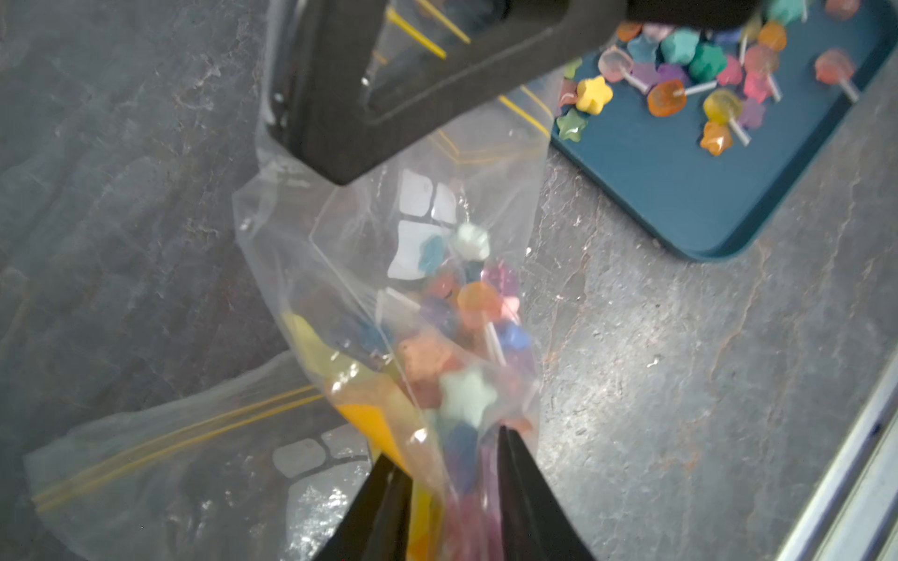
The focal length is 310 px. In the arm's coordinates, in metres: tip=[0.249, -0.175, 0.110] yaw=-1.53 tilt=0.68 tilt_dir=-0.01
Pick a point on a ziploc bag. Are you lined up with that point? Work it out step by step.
Ziploc bag: pixel (226, 474)
Going straight down, the gripper lands at: (447, 396)
Gap right in the picture ≈ -0.129 m
Gap up in the picture ≈ -0.040 m
Picture right, in the arm's axes = (cos(yaw), sin(yaw)) = (cos(-1.53), sin(-1.53)) = (0.041, -0.999)
Picture up, in the arm's axes = (-sin(yaw), cos(yaw)) = (0.999, 0.041)
Move = gap right * picture right + gap up * picture up = -0.129 * (0.041, -0.999) + (-0.040) * (0.999, 0.041) = (-0.045, 0.127) m
Target = tip + move = (0.249, -0.175) + (-0.045, 0.127) = (0.204, -0.048) m
Length of the move = sqrt((-0.045)^2 + 0.127^2) = 0.135 m
Lined up (within 0.02 m)? 0.135 >= 0.02, so no
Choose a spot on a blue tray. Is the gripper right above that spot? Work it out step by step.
Blue tray: pixel (699, 199)
Going straight down, the gripper lands at: (447, 396)
Gap right in the picture ≈ 0.173 m
Gap up in the picture ≈ 0.119 m
Picture right, in the arm's axes = (cos(yaw), sin(yaw)) = (cos(-1.53), sin(-1.53)) = (0.041, -0.999)
Picture up, in the arm's axes = (-sin(yaw), cos(yaw)) = (0.999, 0.041)
Move = gap right * picture right + gap up * picture up = 0.173 * (0.041, -0.999) + 0.119 * (0.999, 0.041) = (0.126, -0.168) m
Target = tip + move = (0.249, -0.175) + (0.126, -0.168) = (0.375, -0.343) m
Length of the move = sqrt(0.126^2 + (-0.168)^2) = 0.210 m
Lined up (within 0.02 m)? 0.210 >= 0.02, so no
